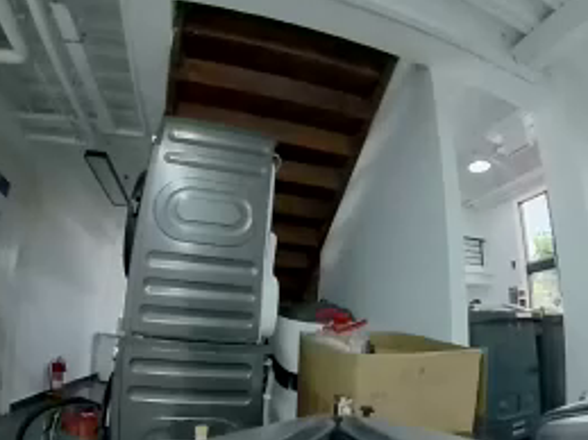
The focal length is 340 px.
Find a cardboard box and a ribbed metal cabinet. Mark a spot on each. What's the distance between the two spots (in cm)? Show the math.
Cardboard box: at (391, 379), depth ≈ 102.6 cm
Ribbed metal cabinet: at (189, 302), depth ≈ 111.1 cm
Gap across the image ≈ 71.0 cm
Depth gap = 111.1 − 102.6 = 8.5 cm
Straight-line distance = √(gap across the image² + depth gap²) = √(71.0² + 8.5²) = 71.5 cm
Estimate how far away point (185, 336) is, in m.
1.079
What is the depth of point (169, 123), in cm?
121.2
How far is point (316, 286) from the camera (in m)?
3.168
